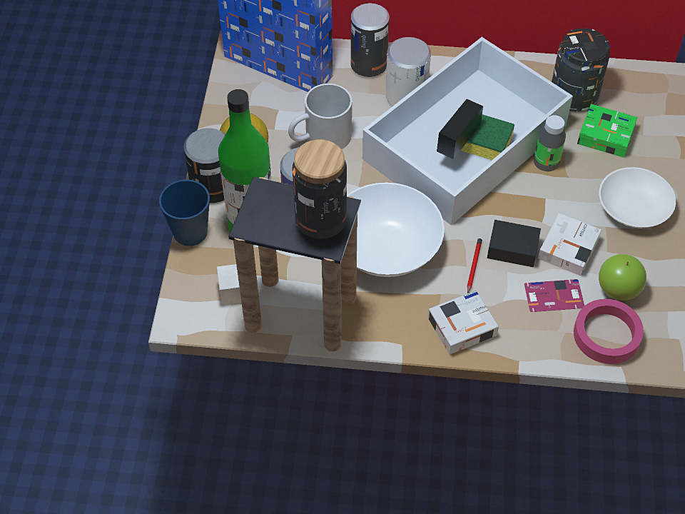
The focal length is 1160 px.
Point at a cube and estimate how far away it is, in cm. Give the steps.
Location: (228, 284)
Edge pixels: (226, 266), (231, 303)
Span in pixels = sqrt((231 - 226)^2 + (303 - 266)^2) = 37 px
Real span: about 5.8 cm
Distance = focal length * real span / span in pixels = 1160 * 5.8 / 37 = 181.8 cm
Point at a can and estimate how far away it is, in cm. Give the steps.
Location: (406, 67)
Edge pixels: (407, 94), (409, 37)
Span in pixels = sqrt((409 - 407)^2 + (94 - 37)^2) = 57 px
Real span: about 9.6 cm
Distance = focal length * real span / span in pixels = 1160 * 9.6 / 57 = 195.4 cm
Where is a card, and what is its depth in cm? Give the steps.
Location: (554, 295)
Edge pixels: (527, 297), (581, 293)
Span in pixels = sqrt((581 - 527)^2 + (297 - 293)^2) = 54 px
Real span: about 8.5 cm
Distance = focal length * real span / span in pixels = 1160 * 8.5 / 54 = 182.6 cm
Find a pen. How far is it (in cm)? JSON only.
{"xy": [474, 264], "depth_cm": 182.6}
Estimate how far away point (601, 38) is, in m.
1.950
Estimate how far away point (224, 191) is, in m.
1.784
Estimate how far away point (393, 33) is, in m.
2.312
